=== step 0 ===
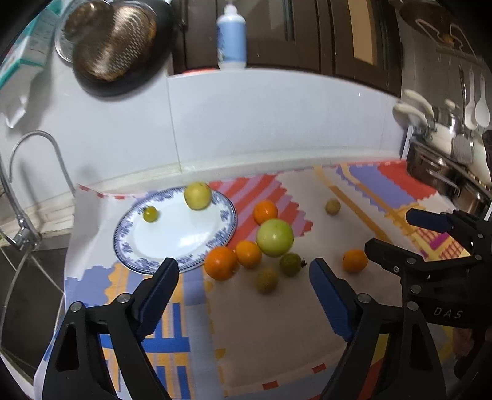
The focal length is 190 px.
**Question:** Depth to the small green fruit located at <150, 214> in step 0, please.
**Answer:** 304 millimeters

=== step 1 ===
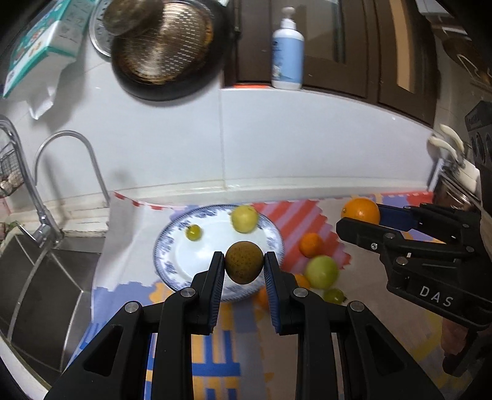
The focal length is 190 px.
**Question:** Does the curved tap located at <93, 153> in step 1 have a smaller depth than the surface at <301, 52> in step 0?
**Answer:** Yes

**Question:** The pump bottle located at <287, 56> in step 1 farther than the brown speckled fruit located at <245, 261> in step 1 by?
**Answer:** 144 millimeters

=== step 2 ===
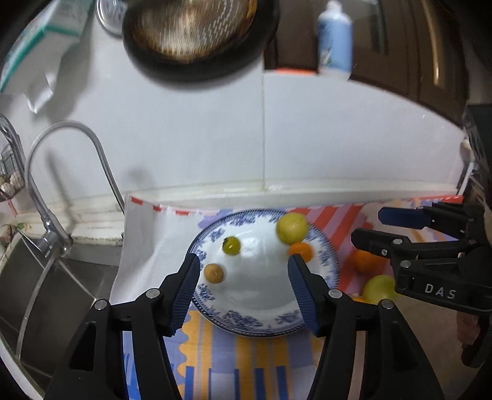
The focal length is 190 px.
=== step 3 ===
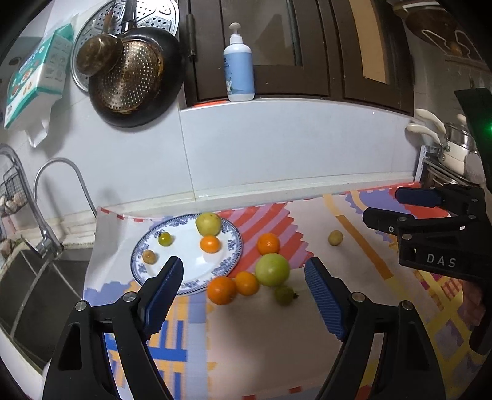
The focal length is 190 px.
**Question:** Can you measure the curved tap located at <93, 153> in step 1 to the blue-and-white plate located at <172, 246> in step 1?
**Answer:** 216 millimeters

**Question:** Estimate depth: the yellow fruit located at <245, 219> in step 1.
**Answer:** 319 millimeters

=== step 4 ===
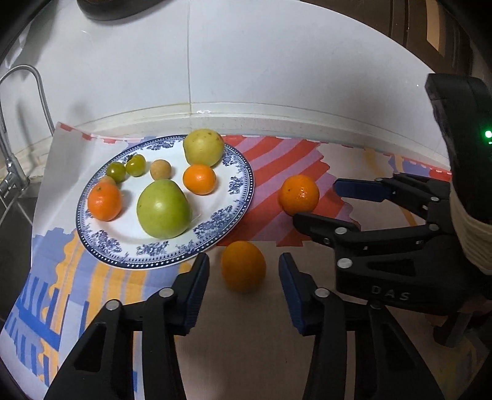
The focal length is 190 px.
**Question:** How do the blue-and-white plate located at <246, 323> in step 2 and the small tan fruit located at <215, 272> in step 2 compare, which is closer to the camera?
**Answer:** The blue-and-white plate

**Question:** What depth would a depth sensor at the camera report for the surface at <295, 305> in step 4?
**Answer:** 75 millimeters

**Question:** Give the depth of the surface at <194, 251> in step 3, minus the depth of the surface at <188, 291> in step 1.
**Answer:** 265 millimeters

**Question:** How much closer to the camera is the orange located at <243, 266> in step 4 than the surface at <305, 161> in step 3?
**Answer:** 296 millimeters

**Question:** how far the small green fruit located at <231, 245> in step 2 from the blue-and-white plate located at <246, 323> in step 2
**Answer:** 113 millimeters

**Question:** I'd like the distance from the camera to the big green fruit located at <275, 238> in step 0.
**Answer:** 224 millimeters

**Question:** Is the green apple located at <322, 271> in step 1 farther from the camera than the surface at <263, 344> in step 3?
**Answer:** Yes

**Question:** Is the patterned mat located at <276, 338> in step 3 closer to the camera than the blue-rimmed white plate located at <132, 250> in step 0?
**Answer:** Yes

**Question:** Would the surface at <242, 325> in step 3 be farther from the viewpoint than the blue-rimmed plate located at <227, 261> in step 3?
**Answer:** No

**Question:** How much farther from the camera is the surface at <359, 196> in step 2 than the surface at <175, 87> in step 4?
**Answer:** 104 millimeters

